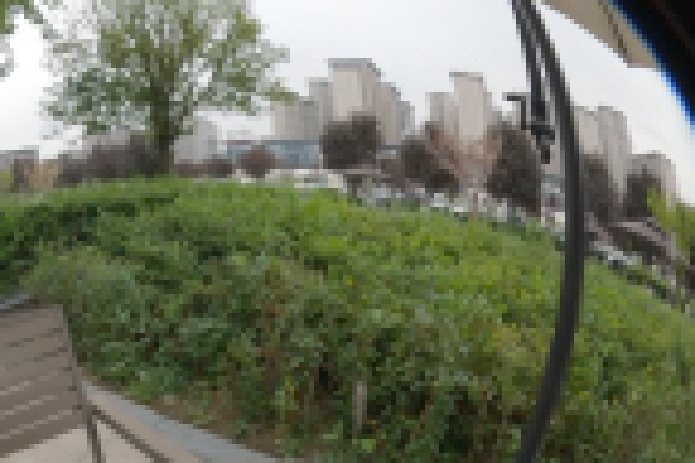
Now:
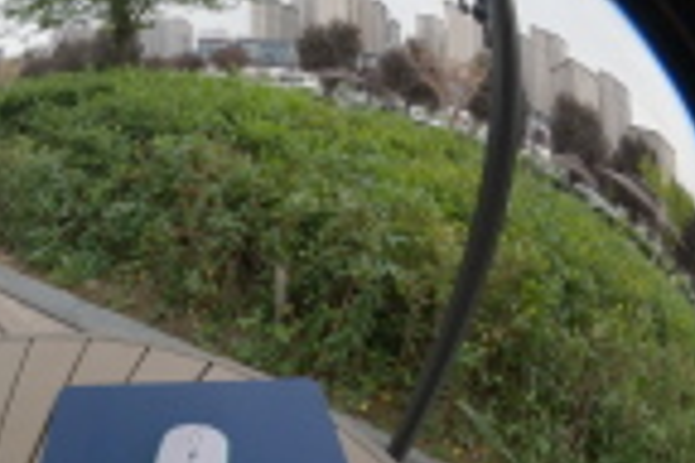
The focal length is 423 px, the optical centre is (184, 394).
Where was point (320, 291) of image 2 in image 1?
[398, 403]
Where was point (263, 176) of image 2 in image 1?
[334, 293]
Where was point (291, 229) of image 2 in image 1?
[367, 345]
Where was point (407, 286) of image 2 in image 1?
[481, 392]
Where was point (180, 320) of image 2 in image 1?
[262, 436]
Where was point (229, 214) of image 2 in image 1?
[310, 334]
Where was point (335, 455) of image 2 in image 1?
out of view
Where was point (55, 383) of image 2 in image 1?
out of view
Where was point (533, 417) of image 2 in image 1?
out of view
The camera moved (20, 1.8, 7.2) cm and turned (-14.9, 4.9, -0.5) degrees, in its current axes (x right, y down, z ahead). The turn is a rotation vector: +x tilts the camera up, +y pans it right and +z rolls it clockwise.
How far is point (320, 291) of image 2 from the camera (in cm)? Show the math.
Match in image 1: (398, 403)
Lens distortion: too large to triangulate
Estimated depth ≈ 137.8 cm
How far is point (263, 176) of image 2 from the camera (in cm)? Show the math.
Match in image 1: (334, 293)
Lens distortion: too large to triangulate
Estimated depth ≈ 146.9 cm
